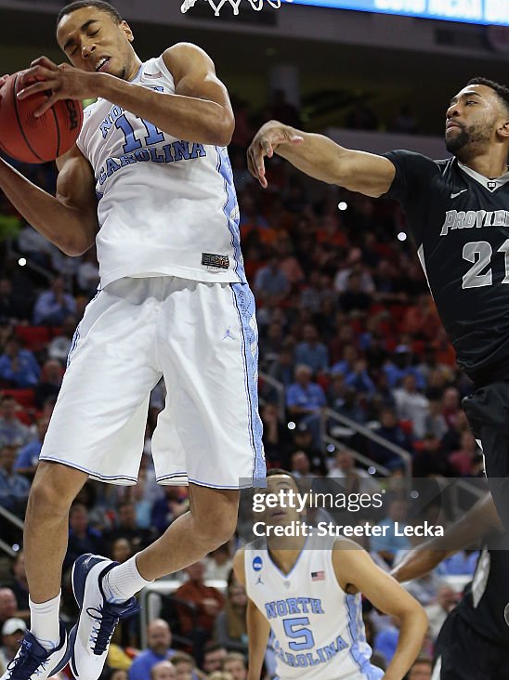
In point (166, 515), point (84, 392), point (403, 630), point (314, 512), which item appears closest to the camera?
point (84, 392)

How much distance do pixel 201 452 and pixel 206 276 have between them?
1.95ft

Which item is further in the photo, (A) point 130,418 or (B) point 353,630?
(B) point 353,630

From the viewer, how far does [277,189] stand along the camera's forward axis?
17.3m

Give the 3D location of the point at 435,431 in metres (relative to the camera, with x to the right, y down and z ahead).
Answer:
(1.77, 0.89, 13.42)

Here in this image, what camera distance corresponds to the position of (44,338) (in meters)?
13.2

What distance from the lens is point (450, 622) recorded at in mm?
6405

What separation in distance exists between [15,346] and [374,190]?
300 inches

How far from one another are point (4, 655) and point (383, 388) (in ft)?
20.1

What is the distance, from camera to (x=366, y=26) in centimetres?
1783

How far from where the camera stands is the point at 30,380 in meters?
12.2

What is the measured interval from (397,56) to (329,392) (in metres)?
6.96

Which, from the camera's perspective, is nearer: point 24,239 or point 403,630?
point 403,630

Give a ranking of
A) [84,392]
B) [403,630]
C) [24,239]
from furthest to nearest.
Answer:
1. [24,239]
2. [403,630]
3. [84,392]

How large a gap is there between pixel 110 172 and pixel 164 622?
533 centimetres

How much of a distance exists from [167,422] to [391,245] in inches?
497

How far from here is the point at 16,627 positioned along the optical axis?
8.99m

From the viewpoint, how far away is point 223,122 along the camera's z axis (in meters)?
4.46

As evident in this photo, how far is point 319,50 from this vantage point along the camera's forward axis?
18.5 metres

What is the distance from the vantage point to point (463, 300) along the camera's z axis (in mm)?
4953

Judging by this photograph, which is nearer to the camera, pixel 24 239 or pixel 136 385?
pixel 136 385

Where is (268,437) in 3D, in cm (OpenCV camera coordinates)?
(13, 87, 1225)

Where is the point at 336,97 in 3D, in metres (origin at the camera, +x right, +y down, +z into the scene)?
(1.29, -3.80, 21.55)
